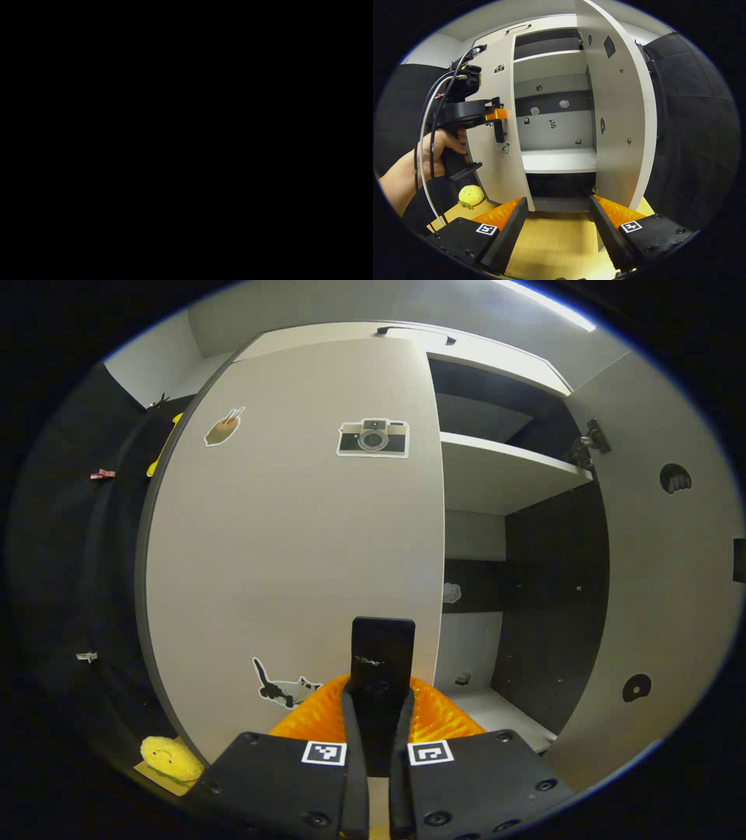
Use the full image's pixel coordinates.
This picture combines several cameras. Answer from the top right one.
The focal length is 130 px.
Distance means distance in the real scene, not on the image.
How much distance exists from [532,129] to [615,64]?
560mm

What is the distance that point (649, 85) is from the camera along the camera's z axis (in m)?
0.08

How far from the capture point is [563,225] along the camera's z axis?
16.39 inches

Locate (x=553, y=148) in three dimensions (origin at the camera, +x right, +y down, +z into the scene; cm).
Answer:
(-3.3, 4.9, 63.8)

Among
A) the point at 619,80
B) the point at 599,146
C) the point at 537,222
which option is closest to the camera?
the point at 619,80

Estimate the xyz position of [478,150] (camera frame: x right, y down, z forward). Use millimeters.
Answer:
(-276, 40, 360)

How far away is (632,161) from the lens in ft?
0.39

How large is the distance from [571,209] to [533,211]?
23.5 cm

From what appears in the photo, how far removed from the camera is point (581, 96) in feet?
1.88

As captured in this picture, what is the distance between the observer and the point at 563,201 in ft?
1.48

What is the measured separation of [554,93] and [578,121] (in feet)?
0.66

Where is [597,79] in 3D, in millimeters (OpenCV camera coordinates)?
(87, -156, 245)

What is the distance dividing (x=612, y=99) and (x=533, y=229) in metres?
0.58

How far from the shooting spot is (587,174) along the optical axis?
65.8 centimetres

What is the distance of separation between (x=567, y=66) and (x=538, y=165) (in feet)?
1.58

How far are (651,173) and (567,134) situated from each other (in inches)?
29.10

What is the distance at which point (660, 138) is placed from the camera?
2.097ft

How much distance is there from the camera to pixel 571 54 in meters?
0.35

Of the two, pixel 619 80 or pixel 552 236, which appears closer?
pixel 619 80

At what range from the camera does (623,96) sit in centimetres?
12.7

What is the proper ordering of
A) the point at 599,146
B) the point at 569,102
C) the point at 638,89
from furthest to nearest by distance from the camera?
the point at 569,102 → the point at 599,146 → the point at 638,89

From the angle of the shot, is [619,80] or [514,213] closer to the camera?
[514,213]
